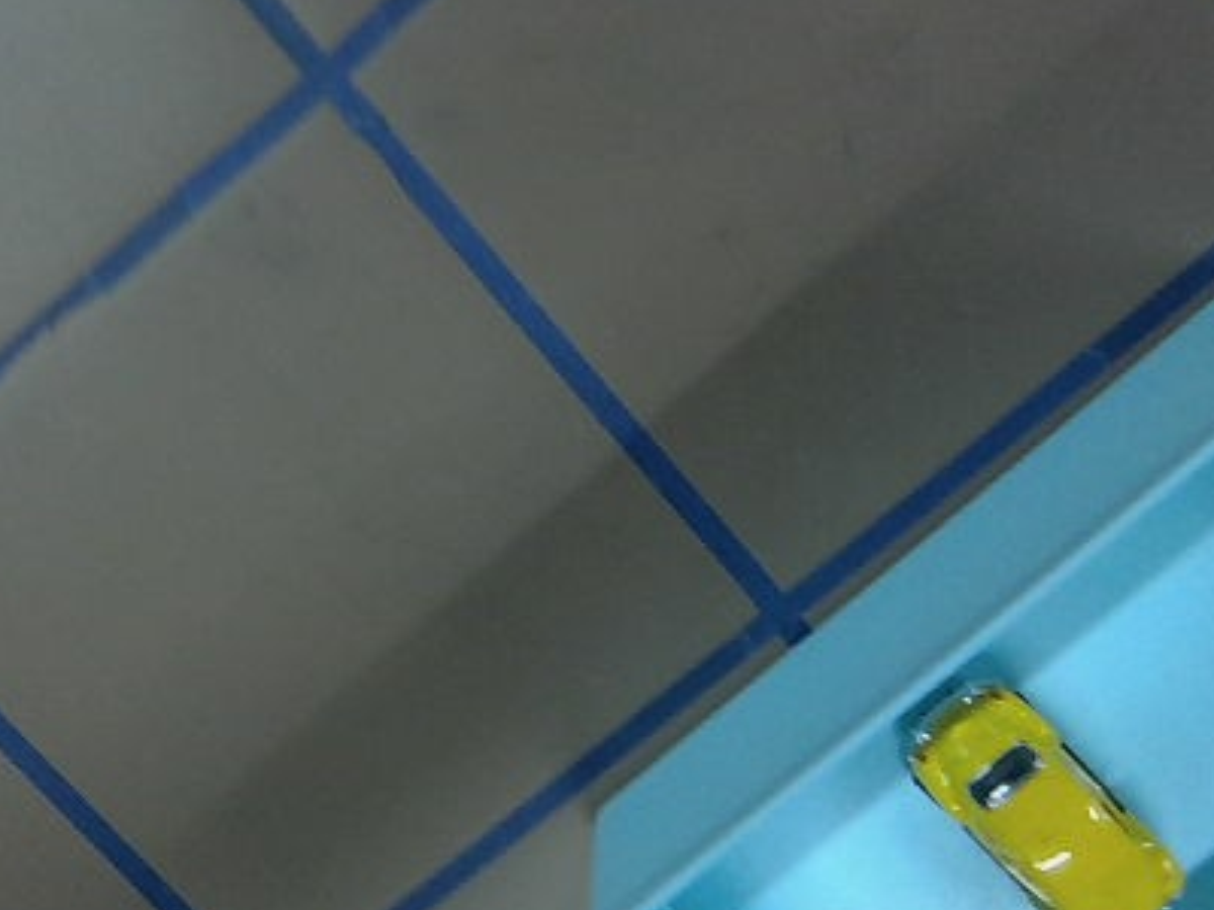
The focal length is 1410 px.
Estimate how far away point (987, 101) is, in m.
0.460
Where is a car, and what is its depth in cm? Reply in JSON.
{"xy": [987, 756], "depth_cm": 47.2}
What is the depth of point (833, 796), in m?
0.510
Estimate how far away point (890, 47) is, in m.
0.458
